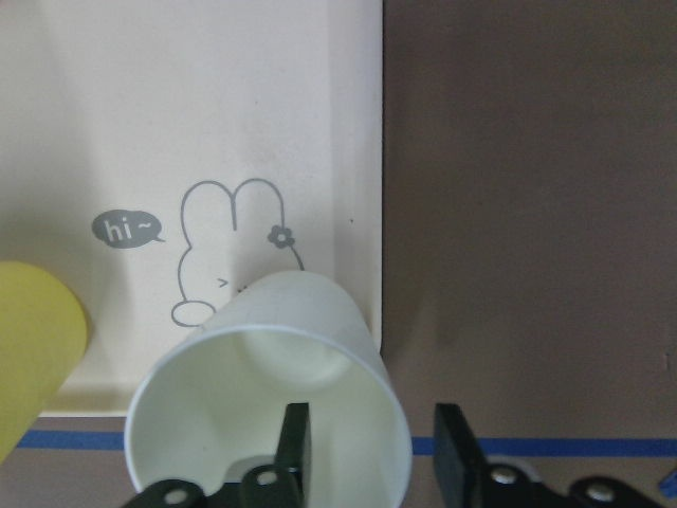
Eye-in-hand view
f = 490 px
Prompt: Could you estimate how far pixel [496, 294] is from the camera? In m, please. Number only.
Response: 0.210

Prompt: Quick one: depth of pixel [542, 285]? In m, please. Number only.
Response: 0.209

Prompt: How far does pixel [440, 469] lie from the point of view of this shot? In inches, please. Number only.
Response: 5.7

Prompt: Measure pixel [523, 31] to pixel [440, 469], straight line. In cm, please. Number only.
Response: 15.5

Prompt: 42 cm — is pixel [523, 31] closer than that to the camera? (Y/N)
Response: Y

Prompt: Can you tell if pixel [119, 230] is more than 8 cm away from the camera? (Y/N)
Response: Y

